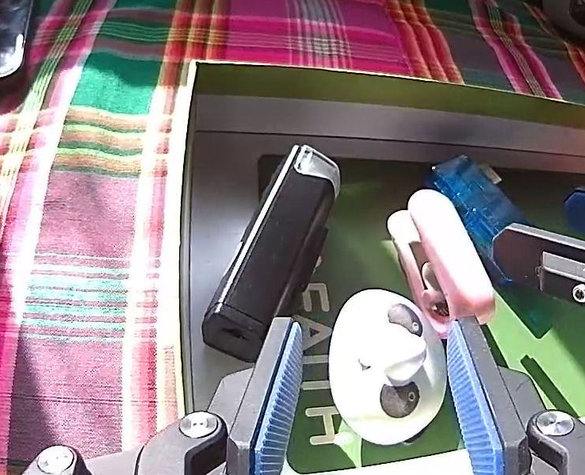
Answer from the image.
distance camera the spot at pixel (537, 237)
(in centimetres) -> 13.6 cm
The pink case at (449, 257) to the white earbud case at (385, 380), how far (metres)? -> 0.046 m
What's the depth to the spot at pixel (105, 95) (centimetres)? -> 19.4 cm
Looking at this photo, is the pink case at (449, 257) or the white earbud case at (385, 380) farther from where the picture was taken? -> the pink case
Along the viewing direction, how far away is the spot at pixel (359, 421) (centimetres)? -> 12.3 cm
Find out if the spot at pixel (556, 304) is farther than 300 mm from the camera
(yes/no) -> no
